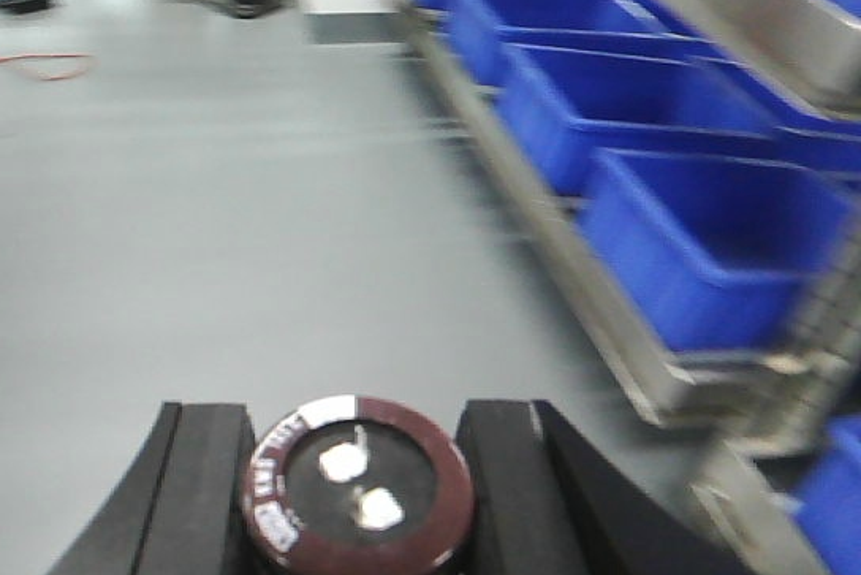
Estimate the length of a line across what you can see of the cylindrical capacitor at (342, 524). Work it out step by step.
Actual size ≈ 3.0 cm
Opposite edges: (247, 524), (470, 524)
Size in pixels = 470 - 247 = 223 px
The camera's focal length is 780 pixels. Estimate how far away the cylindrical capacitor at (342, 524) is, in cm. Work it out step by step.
Distance = focal length × actual size / size in pixels = 780 × 3.0 / 223 = 10.5 cm
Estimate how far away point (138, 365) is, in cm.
155.9
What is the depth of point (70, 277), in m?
1.74
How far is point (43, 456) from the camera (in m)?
1.39
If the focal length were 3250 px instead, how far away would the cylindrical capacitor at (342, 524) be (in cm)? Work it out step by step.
Distance = focal length × actual size / size in pixels = 3250 × 3.0 / 223 = 43.7 cm
